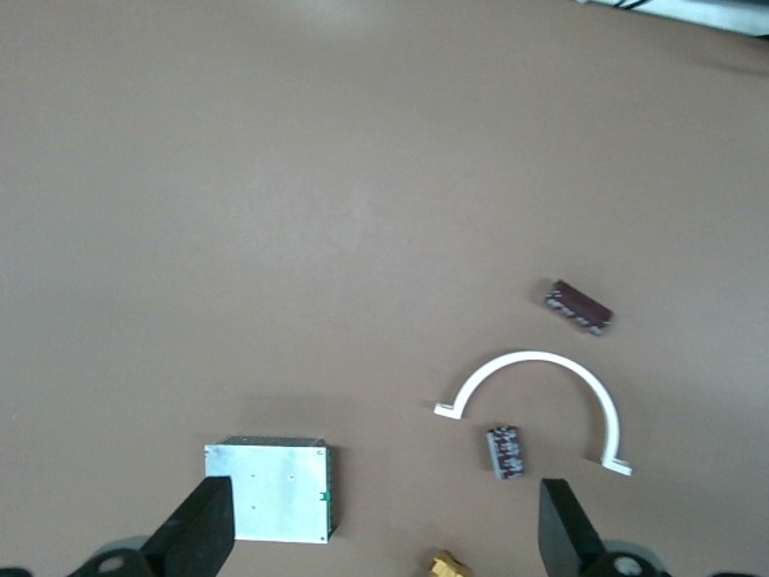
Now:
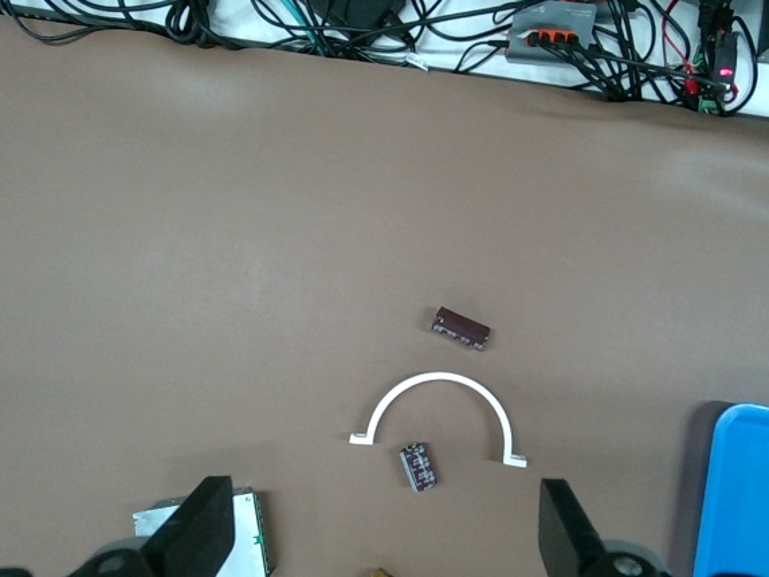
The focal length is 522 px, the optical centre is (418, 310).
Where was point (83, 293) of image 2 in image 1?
[182, 212]
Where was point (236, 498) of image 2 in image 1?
[308, 449]
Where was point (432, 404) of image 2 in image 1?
[531, 386]
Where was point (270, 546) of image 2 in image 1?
[336, 504]
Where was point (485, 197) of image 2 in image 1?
[629, 160]
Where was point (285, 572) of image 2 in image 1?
[346, 533]
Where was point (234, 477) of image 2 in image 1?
[308, 426]
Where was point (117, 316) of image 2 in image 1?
[212, 240]
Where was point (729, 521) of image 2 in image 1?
out of view
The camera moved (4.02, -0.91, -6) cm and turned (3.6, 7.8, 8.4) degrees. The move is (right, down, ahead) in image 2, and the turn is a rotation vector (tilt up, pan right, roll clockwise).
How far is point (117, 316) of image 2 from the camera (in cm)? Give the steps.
In image 1: (212, 240)
Lens distortion: small
Corrected for the turn = (212, 240) rotated by (-3.6, -7.8, -8.4) degrees = (120, 308)
Shift in y = 308 - 316 = -8 px, too small to triangulate
Depth ≈ 59.7 cm
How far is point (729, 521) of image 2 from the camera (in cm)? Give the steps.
In image 1: out of view, so can't triangulate
Depth ≈ 59.8 cm
